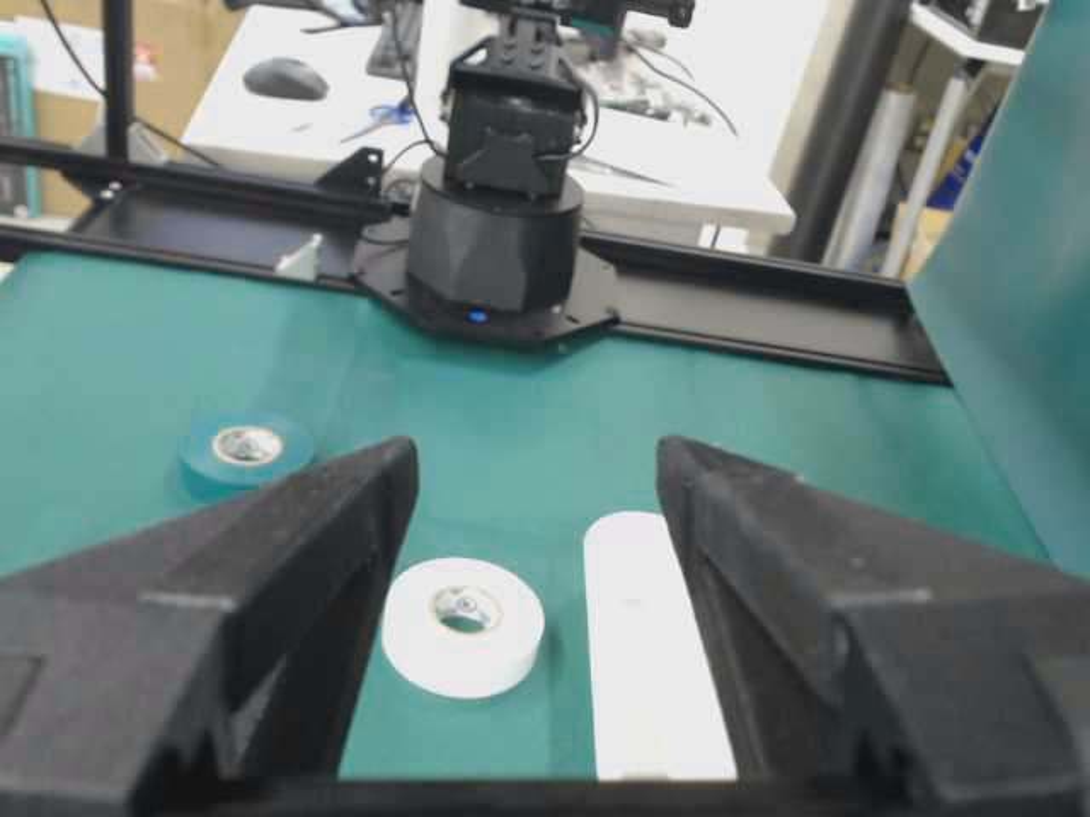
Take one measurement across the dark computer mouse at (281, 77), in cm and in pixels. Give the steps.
Physical size ~ 9.8 cm
Edge pixels: (244, 73), (327, 83)
Size in pixels = sqrt((327 - 244)**2 + (83 - 73)**2) = 84 px
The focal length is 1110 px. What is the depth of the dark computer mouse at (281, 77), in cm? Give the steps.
Distance from the camera = focal length * physical size / size in pixels = 1110 * 9.8 / 84 = 129.5 cm
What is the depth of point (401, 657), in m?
0.506
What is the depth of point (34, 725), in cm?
7.9
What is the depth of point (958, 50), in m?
2.609
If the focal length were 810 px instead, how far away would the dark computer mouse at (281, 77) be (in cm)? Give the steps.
Distance from the camera = focal length * physical size / size in pixels = 810 * 9.8 / 84 = 94.5 cm
